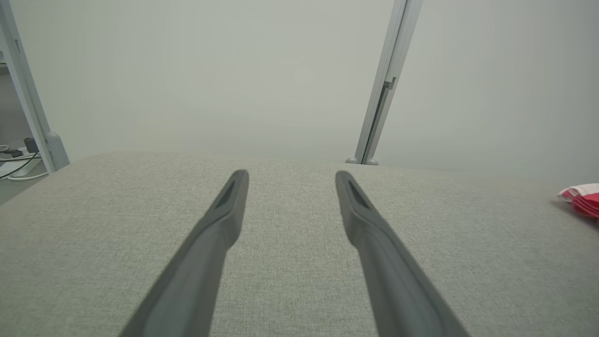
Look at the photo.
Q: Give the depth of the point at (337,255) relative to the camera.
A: 241 millimeters
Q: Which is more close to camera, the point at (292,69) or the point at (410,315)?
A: the point at (410,315)
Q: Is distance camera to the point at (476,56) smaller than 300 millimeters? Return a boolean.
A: false
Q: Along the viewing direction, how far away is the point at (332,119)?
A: 706 millimeters
